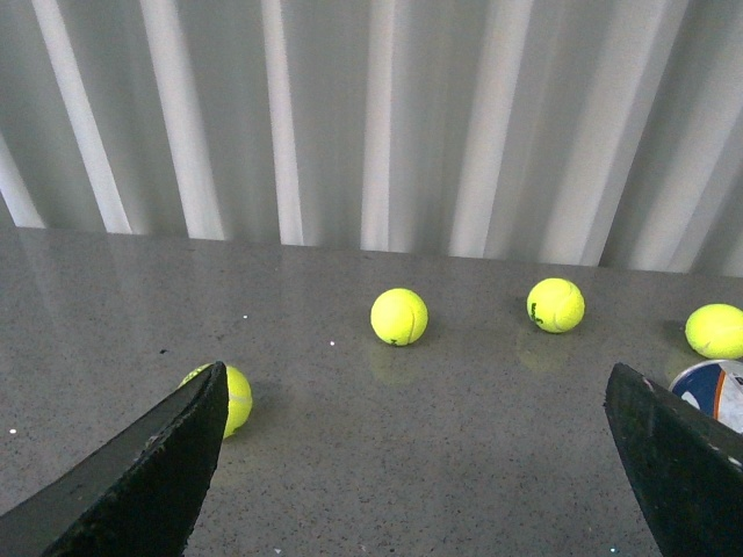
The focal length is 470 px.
EE-frame delta to the tennis can located at 712,389 - 26.4cm right; 18.6cm down; 19.8cm forward
